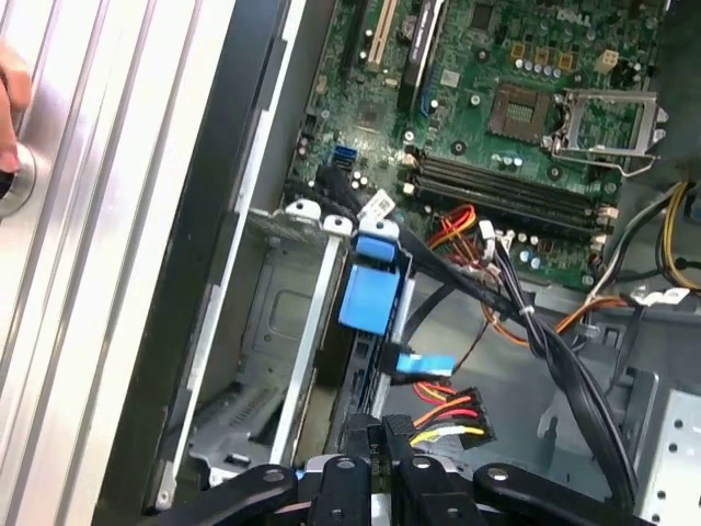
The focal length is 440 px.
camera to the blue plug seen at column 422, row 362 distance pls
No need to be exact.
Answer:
About 18 centimeters.
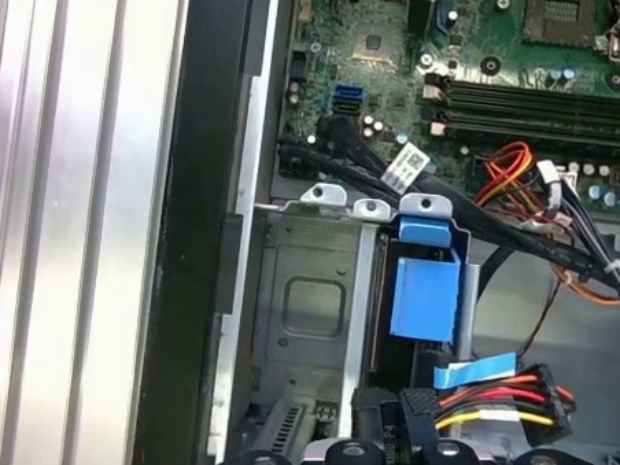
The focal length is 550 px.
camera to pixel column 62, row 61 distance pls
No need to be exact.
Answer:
About 36 centimeters.
